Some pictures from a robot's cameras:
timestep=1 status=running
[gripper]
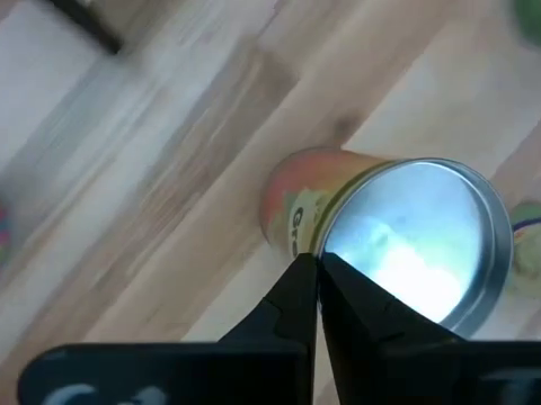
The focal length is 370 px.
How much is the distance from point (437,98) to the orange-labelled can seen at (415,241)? 13.1 cm
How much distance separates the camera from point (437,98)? 21.9 cm
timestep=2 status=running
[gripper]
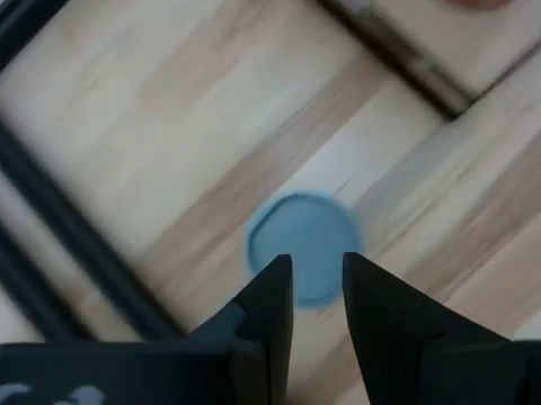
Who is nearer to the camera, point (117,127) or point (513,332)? point (513,332)
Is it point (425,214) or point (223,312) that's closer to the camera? point (223,312)
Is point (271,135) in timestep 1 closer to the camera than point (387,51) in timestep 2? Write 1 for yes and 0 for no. 1
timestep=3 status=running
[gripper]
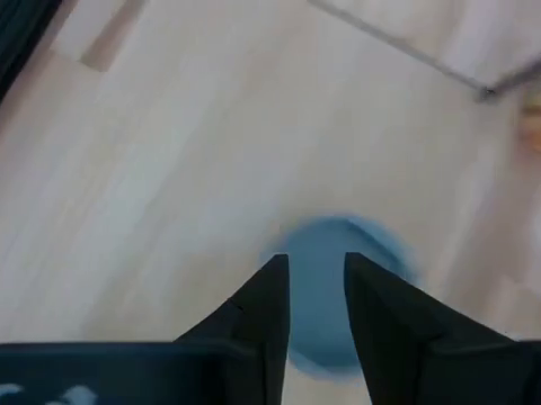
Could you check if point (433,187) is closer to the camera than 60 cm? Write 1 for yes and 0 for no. 1
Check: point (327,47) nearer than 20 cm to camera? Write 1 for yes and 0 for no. 0
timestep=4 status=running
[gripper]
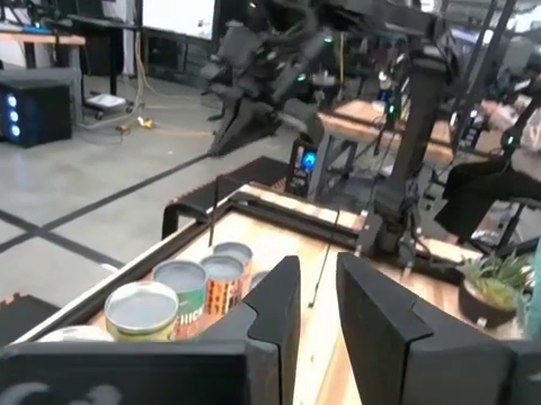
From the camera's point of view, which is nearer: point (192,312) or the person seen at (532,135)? point (192,312)
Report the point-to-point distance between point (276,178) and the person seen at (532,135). 203.3 cm
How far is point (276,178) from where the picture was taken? 342.1 cm
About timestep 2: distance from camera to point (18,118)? 28.6 cm
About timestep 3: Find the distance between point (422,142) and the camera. 25.0 cm
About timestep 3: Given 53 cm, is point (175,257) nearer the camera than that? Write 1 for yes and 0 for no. 1
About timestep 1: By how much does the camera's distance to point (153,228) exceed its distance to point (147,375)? 17.1 cm
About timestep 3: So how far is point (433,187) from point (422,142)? 3.2 cm
